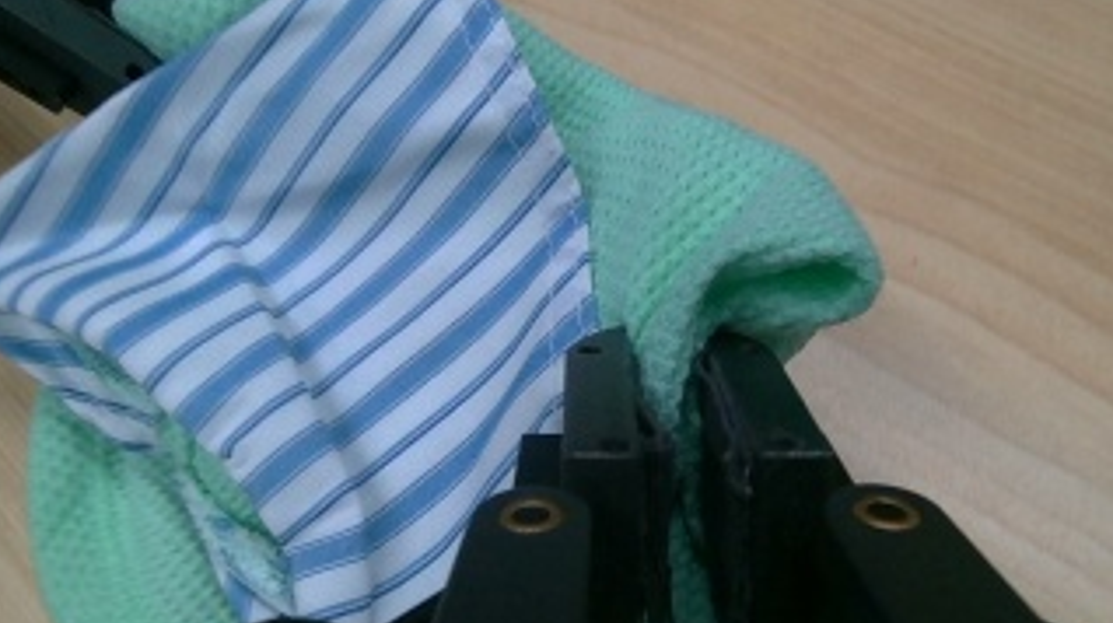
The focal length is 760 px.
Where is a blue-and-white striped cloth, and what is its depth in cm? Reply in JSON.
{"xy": [274, 264], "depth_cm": 12.0}
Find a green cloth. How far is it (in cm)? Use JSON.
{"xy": [733, 246], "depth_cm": 9.2}
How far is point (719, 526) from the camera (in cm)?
8.2
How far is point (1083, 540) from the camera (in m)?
0.129
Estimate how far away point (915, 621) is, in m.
0.055
